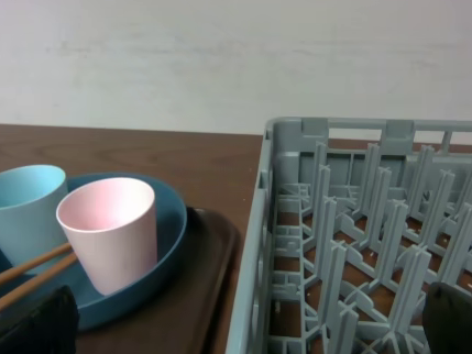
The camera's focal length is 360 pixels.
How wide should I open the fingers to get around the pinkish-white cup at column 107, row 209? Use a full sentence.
Edge to edge, the pinkish-white cup at column 107, row 209 spans 67 mm.
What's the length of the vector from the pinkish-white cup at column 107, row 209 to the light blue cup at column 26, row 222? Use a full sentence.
Measured in 3D, the distance from the pinkish-white cup at column 107, row 209 to the light blue cup at column 26, row 222 is 62 mm.
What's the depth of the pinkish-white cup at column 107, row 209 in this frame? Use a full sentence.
The distance between the camera and the pinkish-white cup at column 107, row 209 comes out to 312 mm.
